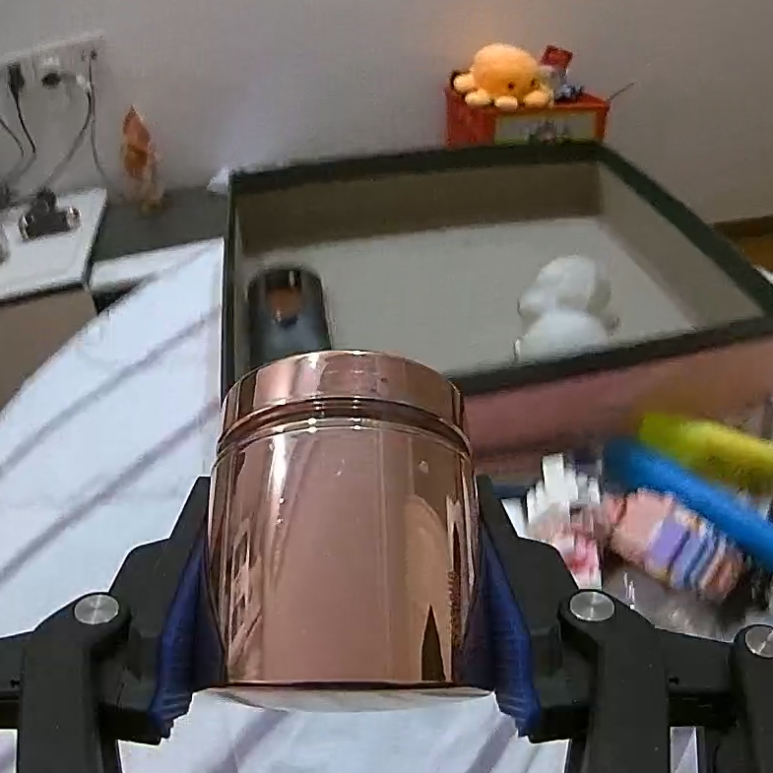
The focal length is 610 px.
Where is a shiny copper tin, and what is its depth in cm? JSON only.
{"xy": [342, 457], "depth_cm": 8.9}
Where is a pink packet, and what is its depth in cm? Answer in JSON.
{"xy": [677, 546], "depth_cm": 17.4}
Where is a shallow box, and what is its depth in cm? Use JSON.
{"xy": [736, 278], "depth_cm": 28.7}
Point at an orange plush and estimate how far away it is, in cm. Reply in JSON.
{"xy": [508, 76], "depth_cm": 112.1}
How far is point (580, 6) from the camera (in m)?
1.240
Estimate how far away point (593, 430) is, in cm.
25.6
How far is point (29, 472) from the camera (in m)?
0.273
